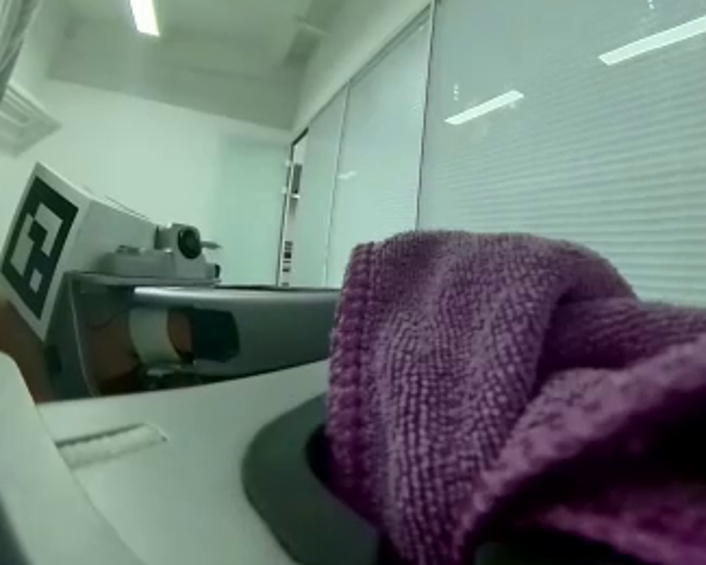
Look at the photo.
measured depth of the surface at (400, 190) (m): 1.39
the surface at (244, 207) vs the surface at (331, 40) closest: surface at (331, 40)
extra camera distance the surface at (283, 1) compared to the surface at (628, 137) (m): 2.04
true distance the surface at (244, 207) to the surface at (235, 270) (m): 0.73
estimated depth of the surface at (685, 266) (m): 0.41
